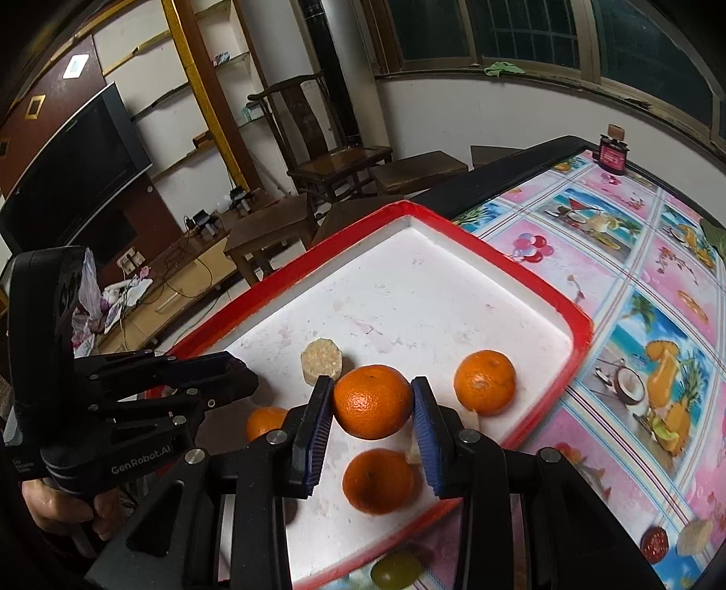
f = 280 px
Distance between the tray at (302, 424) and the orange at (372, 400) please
about 2.9 centimetres

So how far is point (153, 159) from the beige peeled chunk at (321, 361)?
about 195.2 centimetres

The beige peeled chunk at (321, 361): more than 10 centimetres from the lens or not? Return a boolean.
true

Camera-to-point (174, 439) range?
about 8.8 centimetres

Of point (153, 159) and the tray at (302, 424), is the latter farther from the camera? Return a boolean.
false

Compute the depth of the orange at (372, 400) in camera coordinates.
about 10.4 centimetres

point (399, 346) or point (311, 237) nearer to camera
point (399, 346)

